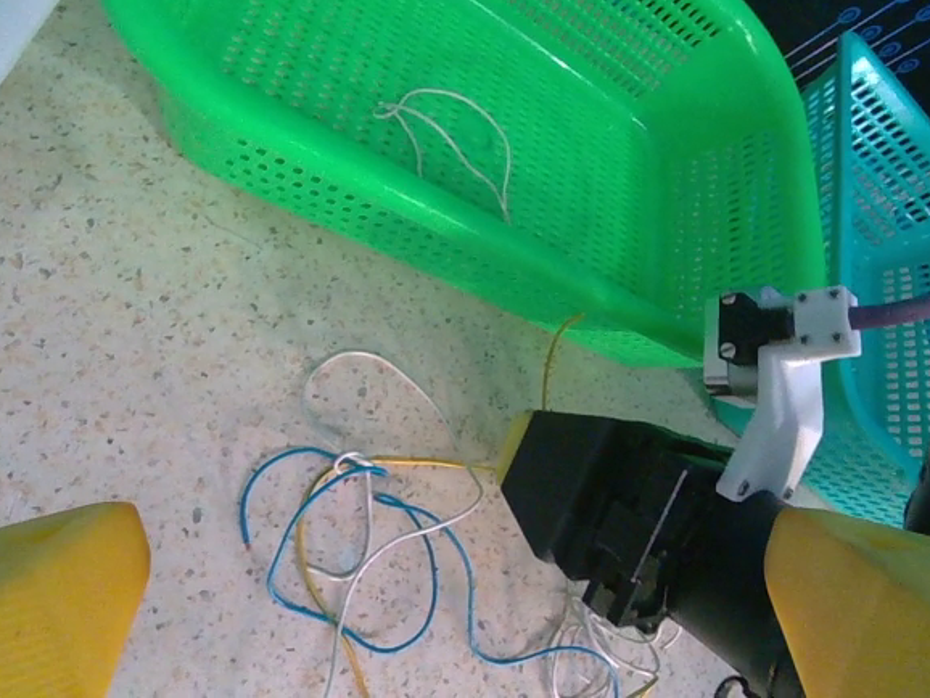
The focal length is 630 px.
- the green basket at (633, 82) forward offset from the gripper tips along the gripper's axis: 398 mm.
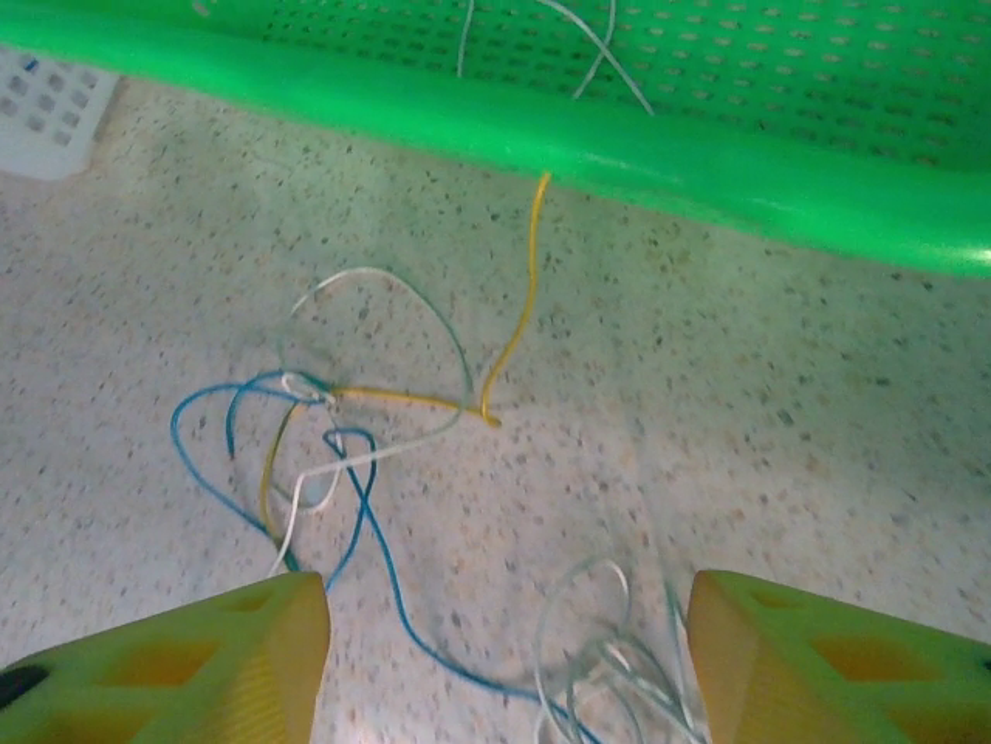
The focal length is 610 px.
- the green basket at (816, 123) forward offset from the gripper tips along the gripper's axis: 137 mm.
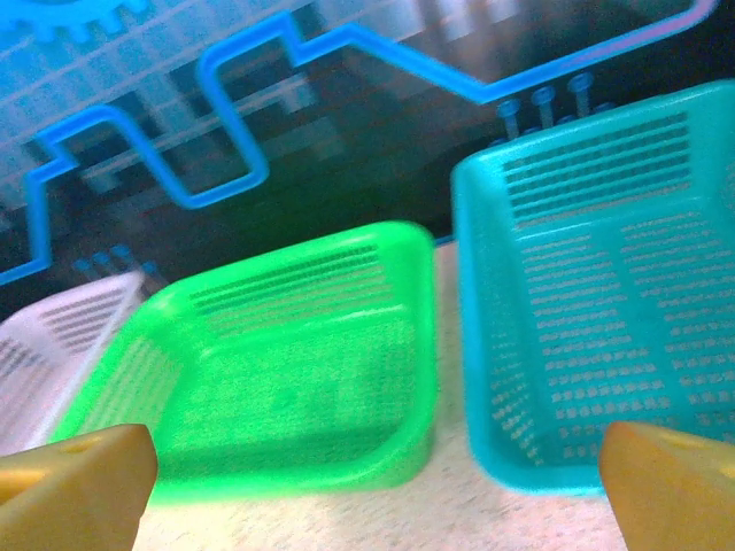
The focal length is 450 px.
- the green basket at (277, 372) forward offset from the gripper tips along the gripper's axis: 332 mm.
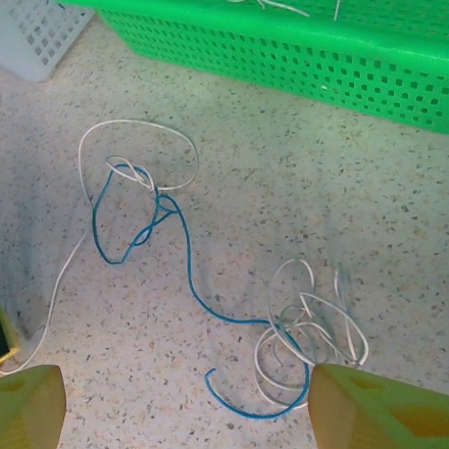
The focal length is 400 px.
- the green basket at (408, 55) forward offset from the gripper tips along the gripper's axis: 112 mm.
